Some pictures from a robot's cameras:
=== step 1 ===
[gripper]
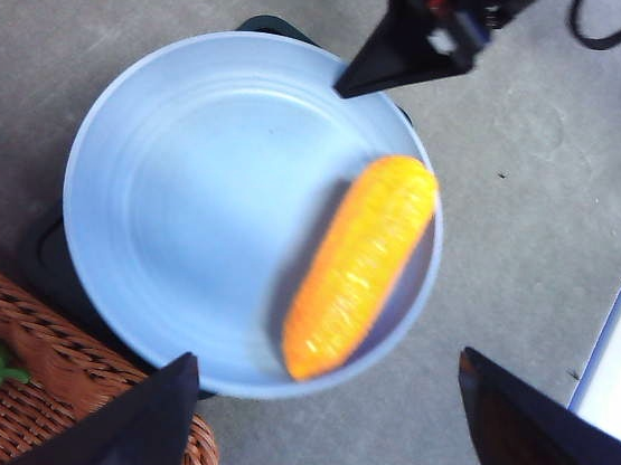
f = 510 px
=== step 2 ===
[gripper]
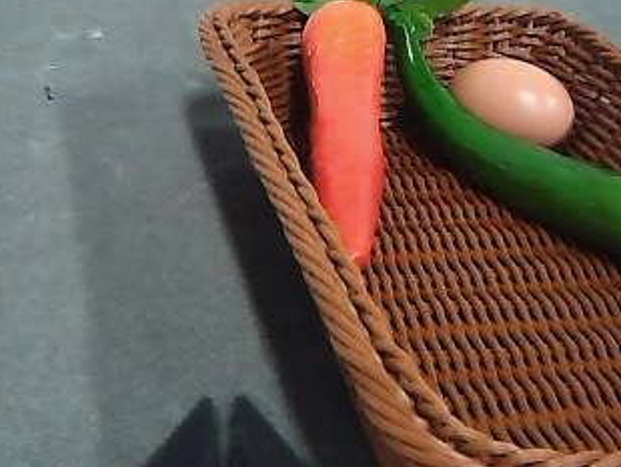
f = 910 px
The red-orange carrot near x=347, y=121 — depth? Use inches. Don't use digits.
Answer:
Fifteen inches.
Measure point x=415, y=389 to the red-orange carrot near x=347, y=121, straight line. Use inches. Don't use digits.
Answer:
Seven inches.
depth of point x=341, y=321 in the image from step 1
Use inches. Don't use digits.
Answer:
Eleven inches.
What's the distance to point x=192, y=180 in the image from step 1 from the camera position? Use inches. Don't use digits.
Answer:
Thirteen inches.
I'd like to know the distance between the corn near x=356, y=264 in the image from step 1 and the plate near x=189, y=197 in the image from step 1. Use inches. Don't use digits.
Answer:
Four inches.
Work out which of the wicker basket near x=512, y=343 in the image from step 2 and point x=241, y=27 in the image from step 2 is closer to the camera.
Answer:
The wicker basket near x=512, y=343 in the image from step 2.
